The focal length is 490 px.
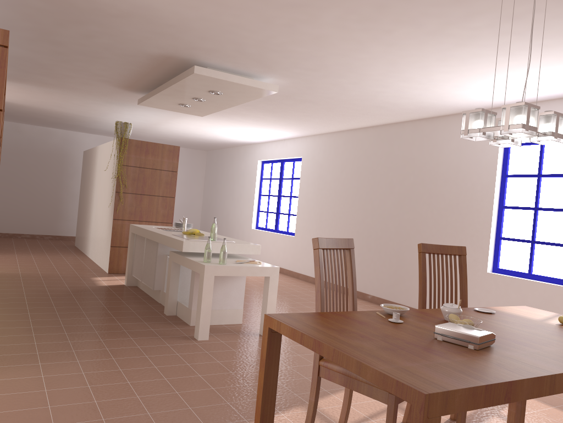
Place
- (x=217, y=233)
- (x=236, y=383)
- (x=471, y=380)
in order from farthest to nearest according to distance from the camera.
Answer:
(x=217, y=233) → (x=236, y=383) → (x=471, y=380)

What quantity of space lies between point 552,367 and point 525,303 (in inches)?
141

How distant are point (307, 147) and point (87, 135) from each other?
5691mm

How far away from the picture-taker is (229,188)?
37.2ft

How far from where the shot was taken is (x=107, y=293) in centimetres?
576

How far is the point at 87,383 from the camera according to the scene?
3018 mm

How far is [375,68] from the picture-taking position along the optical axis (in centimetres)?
430

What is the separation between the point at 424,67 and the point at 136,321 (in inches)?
136

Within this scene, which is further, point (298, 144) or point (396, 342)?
point (298, 144)

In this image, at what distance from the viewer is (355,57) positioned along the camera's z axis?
4.07 m

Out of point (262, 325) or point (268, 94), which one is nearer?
point (262, 325)

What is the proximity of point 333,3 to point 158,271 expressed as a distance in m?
3.54

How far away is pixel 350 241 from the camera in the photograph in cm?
264

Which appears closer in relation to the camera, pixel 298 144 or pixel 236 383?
pixel 236 383

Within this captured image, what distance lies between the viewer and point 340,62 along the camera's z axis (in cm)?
424

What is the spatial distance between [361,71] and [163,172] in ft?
13.1

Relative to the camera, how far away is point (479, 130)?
2118mm

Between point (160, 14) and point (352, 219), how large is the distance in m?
4.55

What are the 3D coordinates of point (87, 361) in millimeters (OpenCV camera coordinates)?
(-1355, 1044, 3409)

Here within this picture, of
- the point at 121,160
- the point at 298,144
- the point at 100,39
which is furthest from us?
the point at 298,144

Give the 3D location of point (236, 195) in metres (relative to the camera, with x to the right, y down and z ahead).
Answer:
(-1.01, -0.37, 10.98)

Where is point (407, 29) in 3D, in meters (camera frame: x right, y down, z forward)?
(0.87, -1.26, 3.37)

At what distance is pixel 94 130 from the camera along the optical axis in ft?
35.0
